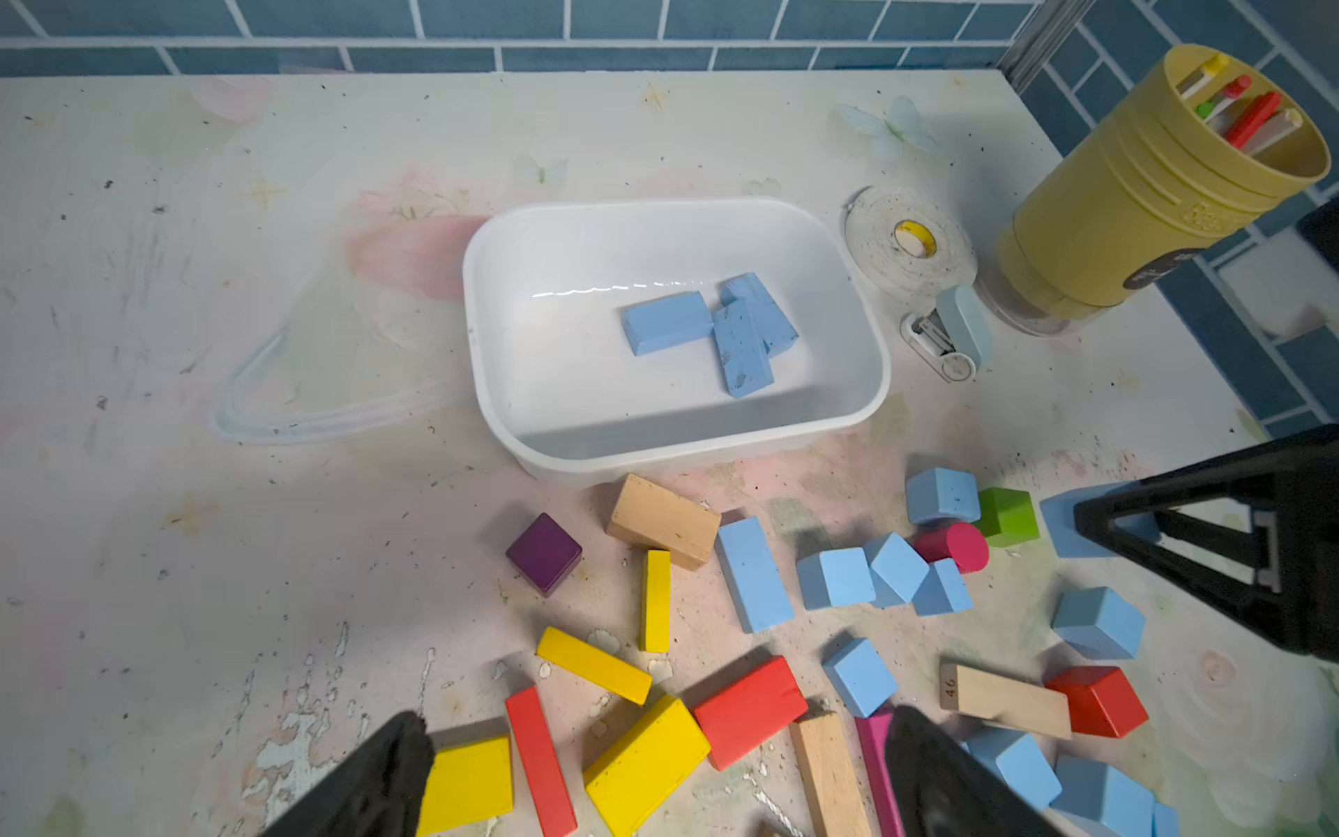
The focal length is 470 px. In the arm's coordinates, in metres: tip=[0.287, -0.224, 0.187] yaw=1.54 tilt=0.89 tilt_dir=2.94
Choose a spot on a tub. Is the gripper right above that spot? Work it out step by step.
Tub: at (475, 339)
Where the gripper would land: (592, 684)
Error right in the picture ≈ -0.071 m
Error up in the picture ≈ 0.155 m
Picture right, in the arm's axes = (cos(yaw), sin(yaw)) = (cos(1.54), sin(1.54)) = (0.031, 1.000)
Picture up, in the arm's axes = (-sin(yaw), cos(yaw)) = (-1.000, 0.031)
Move = error right × picture right + error up × picture up = -0.071 × (0.031, 1.000) + 0.155 × (-1.000, 0.031) = (-0.157, -0.066) m
New position = tip + move = (0.287, -0.224) + (-0.157, -0.066) = (0.130, -0.290) m
Length of the move = √((-0.157)² + (-0.066)²) = 0.170 m
Lined up (within 0.02 m)? 0.170 ≥ 0.02, so no
